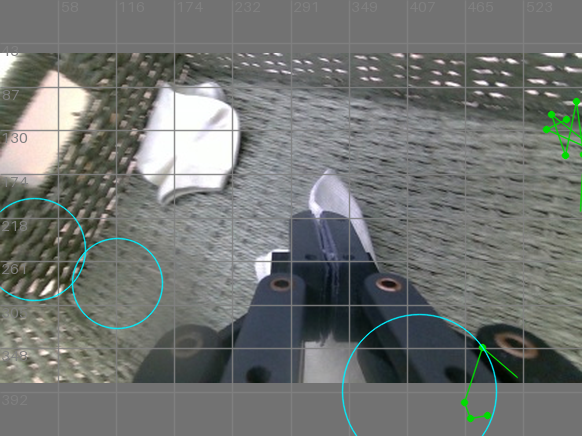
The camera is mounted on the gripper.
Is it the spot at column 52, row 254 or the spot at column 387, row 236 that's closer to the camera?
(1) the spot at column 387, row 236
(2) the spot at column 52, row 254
1

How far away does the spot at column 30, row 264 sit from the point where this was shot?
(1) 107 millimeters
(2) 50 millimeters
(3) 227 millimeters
3

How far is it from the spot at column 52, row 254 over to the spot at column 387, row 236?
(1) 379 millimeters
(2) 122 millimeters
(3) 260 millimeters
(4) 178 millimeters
3

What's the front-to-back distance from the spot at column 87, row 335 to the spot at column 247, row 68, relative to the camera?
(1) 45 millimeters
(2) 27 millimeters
1

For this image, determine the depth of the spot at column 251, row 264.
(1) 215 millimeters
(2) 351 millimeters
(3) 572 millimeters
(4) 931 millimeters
1

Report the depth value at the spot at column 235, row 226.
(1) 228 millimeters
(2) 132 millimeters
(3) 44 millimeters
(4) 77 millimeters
1

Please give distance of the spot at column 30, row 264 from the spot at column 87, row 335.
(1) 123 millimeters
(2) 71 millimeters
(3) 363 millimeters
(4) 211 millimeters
2

